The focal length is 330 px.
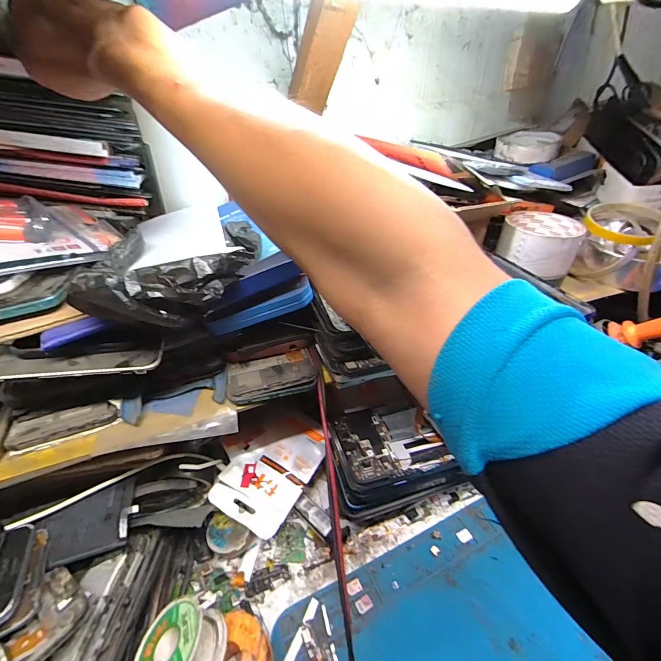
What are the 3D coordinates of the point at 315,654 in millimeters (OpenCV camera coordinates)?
(-12, 245, 251)

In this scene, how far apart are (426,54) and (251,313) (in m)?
0.467

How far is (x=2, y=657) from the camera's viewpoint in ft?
0.625

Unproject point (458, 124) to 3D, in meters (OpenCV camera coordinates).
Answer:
(0.208, -0.336, 0.540)

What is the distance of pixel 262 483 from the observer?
0.318 metres

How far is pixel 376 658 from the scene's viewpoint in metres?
0.251

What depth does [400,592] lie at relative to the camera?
0.919ft

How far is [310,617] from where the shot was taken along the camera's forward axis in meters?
0.269

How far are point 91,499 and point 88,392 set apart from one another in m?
0.097

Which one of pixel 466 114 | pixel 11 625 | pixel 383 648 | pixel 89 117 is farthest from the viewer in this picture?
pixel 466 114

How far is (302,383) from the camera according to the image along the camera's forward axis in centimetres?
27.7

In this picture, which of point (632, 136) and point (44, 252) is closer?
point (44, 252)

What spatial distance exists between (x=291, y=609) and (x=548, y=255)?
0.420 m

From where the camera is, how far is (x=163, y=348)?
0.255 meters

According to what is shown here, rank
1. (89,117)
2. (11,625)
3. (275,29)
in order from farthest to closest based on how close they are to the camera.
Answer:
(275,29) → (89,117) → (11,625)

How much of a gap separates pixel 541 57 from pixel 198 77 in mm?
522

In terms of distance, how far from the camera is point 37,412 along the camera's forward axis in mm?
250

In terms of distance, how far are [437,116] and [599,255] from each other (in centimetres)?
31.0

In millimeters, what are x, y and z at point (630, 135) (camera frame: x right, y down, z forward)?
(373, -242, 413)

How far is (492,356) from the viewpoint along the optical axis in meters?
0.112

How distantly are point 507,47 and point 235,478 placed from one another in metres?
0.696

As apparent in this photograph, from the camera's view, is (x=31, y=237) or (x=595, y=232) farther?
(x=595, y=232)
